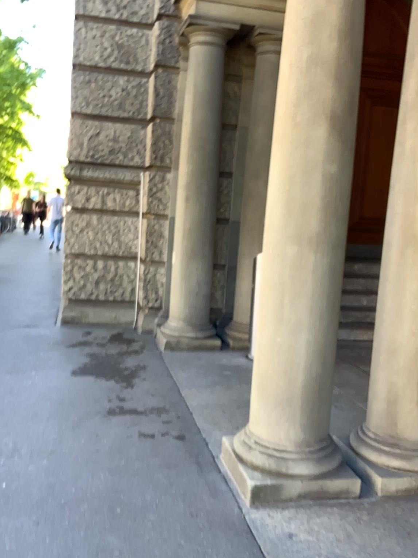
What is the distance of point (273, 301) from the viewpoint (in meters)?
2.92

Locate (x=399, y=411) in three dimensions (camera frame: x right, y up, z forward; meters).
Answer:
(1.01, -0.70, 3.13)

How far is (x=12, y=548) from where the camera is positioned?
2408 millimetres

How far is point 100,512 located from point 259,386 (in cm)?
97

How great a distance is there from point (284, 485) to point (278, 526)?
28 centimetres

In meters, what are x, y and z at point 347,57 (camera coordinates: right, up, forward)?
(0.65, 1.04, 2.76)

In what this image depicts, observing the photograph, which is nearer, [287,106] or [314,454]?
[287,106]

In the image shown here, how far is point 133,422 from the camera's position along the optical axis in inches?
151

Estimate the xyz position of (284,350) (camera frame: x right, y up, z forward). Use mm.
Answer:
(368, -350, 2892)

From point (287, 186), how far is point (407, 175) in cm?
68

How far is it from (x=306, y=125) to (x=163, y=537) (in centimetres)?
195

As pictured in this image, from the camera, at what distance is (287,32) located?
278 centimetres

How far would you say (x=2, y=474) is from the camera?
302cm

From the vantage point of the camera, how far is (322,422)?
3068 mm

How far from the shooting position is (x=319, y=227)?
284 cm

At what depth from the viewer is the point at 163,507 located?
2.79 m

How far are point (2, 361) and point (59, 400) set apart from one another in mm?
1092

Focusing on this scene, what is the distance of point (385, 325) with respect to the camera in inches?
124

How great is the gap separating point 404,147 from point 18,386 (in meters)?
3.15
